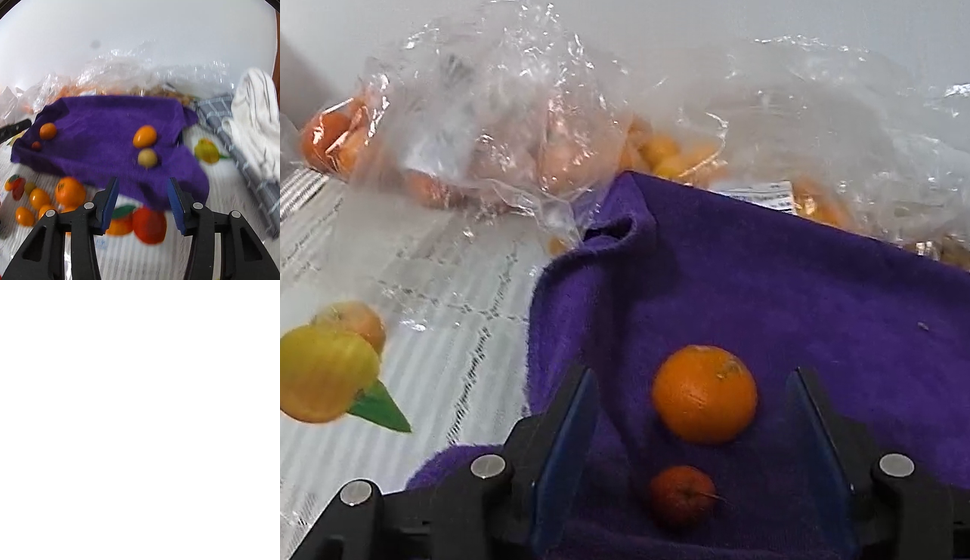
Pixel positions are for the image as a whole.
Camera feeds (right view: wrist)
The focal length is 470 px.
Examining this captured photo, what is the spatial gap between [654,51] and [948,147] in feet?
0.79

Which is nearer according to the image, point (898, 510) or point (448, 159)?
point (898, 510)

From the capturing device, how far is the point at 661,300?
0.24m

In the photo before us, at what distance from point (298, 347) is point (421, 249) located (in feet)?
0.29

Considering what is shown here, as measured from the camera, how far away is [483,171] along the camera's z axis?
24.6 cm

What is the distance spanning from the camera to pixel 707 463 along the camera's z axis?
16.9cm

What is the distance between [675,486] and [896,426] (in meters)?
0.13

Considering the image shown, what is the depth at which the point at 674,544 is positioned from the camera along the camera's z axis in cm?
11.5

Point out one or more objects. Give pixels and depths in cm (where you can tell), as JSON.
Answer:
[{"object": "fruit-print tablecloth", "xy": [284, 398]}, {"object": "small red fruit", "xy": [682, 495], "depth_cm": 14.1}, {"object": "purple towel", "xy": [813, 308], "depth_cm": 25.8}]

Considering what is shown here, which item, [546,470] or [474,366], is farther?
[474,366]

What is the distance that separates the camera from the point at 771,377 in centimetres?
21.0

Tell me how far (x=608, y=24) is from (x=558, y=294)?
24.1 cm

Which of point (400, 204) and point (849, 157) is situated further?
point (849, 157)

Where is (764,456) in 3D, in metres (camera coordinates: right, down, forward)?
(0.055, 0.073, 0.175)

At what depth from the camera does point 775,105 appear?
28.6 centimetres

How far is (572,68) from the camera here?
26.2 centimetres

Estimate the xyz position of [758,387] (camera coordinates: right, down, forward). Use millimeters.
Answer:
(60, 50, 204)

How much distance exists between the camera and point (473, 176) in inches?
9.70
